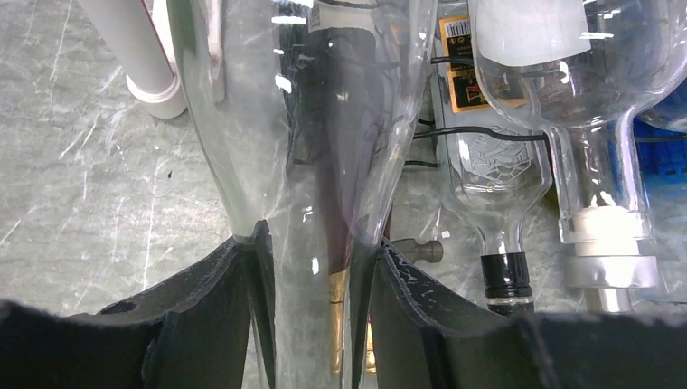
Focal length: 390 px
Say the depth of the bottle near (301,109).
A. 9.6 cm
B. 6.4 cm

A

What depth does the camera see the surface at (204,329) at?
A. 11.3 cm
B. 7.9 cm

B

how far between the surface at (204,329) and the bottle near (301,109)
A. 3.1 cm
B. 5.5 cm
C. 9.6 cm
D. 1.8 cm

B

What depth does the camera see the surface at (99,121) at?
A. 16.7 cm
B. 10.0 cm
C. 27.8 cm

C

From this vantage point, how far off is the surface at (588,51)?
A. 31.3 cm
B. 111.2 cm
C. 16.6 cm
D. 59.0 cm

C

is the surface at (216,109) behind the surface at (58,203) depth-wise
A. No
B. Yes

A

